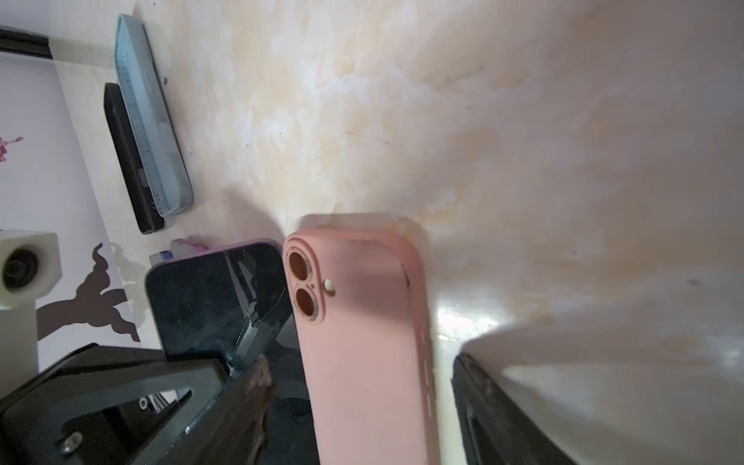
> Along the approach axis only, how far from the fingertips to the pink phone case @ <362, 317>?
1.7 cm in the pointing direction.
